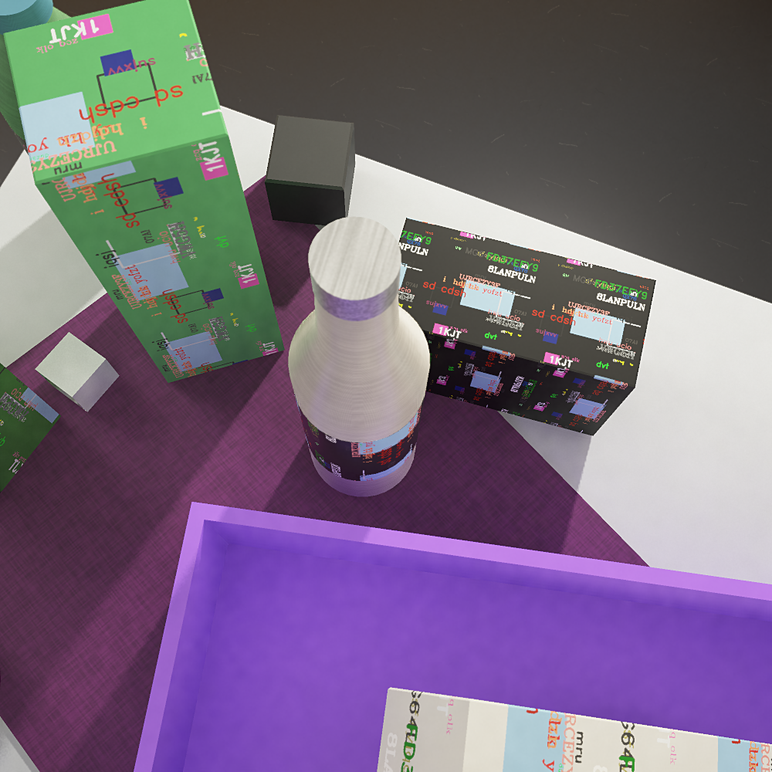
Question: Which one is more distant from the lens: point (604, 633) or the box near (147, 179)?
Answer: point (604, 633)

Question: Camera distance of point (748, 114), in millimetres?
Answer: about 1377 mm

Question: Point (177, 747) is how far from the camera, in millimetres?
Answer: about 423 mm

